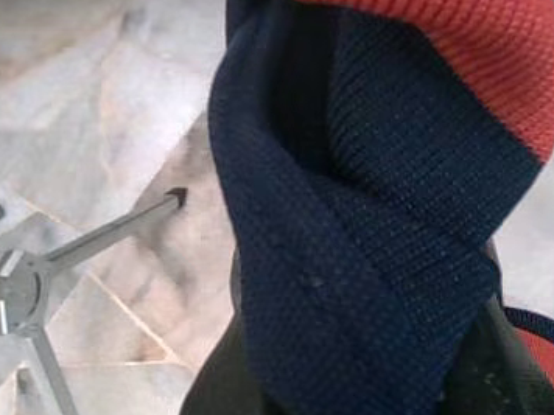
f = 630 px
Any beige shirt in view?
Nope.
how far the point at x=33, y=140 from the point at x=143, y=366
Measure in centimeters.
41.2 centimetres.
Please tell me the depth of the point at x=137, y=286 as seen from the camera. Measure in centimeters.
85.5 centimetres.
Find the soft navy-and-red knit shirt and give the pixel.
x=382, y=209
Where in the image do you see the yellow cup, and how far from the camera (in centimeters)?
No yellow cup in view, so I can't say.
